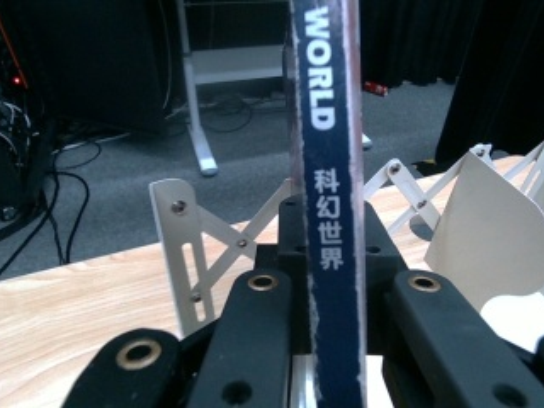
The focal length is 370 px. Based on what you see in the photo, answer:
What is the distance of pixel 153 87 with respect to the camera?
1.440m

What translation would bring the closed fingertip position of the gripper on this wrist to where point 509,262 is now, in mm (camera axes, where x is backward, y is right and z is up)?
(-148, 159, -35)

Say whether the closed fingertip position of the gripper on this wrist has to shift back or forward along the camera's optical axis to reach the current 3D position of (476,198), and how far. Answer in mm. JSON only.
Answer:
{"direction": "forward", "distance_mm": 165}

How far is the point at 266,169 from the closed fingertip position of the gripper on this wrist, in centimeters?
150.5

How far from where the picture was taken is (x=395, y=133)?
1856 millimetres

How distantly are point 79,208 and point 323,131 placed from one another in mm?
1539

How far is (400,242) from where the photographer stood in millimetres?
410

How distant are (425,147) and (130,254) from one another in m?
1.664

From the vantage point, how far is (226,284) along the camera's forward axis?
36.6cm

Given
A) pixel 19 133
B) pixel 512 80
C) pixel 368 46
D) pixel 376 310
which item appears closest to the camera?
pixel 376 310

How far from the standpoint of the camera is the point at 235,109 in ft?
6.610

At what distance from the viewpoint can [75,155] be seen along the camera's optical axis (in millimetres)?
1668

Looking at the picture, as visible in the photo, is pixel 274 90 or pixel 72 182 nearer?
pixel 72 182

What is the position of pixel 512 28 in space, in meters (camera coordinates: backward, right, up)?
(-1.099, 0.741, 0.542)

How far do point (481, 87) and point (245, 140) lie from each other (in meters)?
1.013

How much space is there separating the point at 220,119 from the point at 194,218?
69.40 inches

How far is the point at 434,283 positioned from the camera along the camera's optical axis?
0.238 ft

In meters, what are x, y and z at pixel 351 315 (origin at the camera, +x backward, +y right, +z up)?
(-0.057, 0.012, -0.017)

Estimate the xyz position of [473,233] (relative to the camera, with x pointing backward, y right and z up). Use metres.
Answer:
(-0.290, 0.162, -0.024)

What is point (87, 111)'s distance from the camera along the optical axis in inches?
65.28

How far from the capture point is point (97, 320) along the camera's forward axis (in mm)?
336

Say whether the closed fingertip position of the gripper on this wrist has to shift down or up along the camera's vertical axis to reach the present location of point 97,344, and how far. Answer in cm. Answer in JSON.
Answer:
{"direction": "down", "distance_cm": 11.2}

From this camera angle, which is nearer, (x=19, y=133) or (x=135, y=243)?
(x=135, y=243)

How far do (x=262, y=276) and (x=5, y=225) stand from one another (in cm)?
152.2

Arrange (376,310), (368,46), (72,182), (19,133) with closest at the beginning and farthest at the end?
(376,310)
(19,133)
(72,182)
(368,46)

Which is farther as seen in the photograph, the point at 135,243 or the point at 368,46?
the point at 368,46

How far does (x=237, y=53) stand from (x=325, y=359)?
5.722 ft
